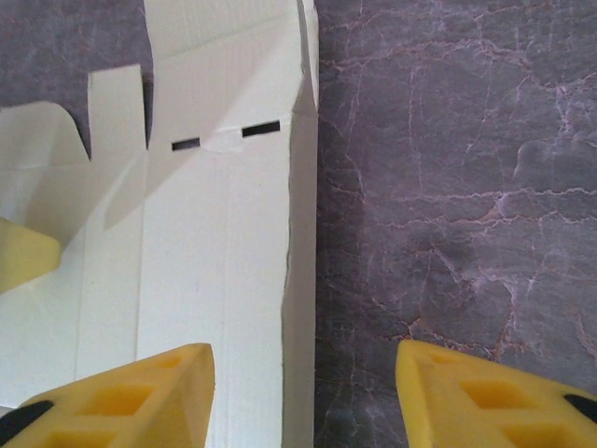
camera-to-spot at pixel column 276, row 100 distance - 0.163 m
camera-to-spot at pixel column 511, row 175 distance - 0.136 m
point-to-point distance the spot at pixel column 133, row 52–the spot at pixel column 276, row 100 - 0.099 m
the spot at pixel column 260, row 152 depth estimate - 0.161 m
